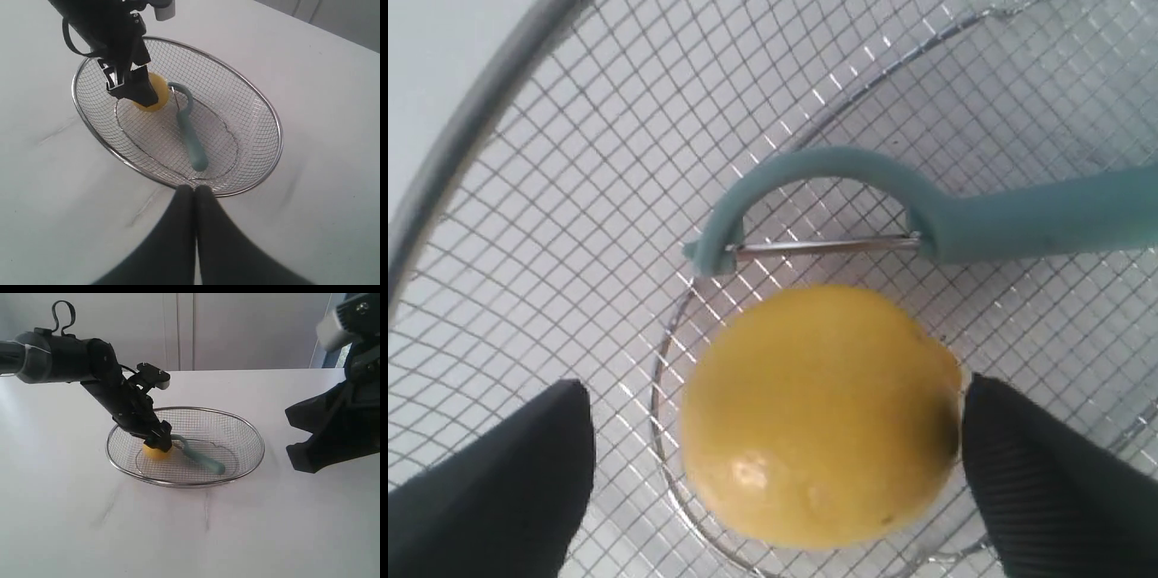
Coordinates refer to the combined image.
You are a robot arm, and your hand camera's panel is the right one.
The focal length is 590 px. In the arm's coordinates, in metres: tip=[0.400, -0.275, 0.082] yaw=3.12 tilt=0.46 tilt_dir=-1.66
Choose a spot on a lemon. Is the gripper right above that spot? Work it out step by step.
Lemon: at (816, 415)
Where the gripper would land: (779, 420)
Error right in the picture ≈ 0.006 m
Error up in the picture ≈ 0.003 m
Picture right, in the arm's axes = (cos(yaw), sin(yaw)) = (cos(3.12), sin(3.12)) = (-1.000, 0.022)
Picture up, in the arm's axes = (-sin(yaw), cos(yaw)) = (-0.022, -1.000)
Move = error right × picture right + error up × picture up = 0.006 × (-1.000, 0.022) + 0.003 × (-0.022, -1.000) = (-0.006, -0.003) m
Goal = tip + move = (0.400, -0.275) + (-0.006, -0.003) = (0.394, -0.278) m
Length of the move = √((-0.006)² + (-0.003)²) = 0.007 m
Lined up (within 0.02 m)? 0.007 < 0.02, so yes
